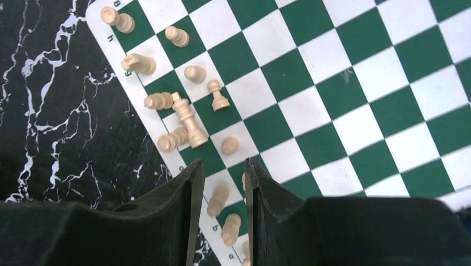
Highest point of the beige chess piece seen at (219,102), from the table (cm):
1.5
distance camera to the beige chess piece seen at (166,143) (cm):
19.8
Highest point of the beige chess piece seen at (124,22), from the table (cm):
3.2
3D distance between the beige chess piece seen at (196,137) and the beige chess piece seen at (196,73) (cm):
5.8
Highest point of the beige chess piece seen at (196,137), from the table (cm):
1.8
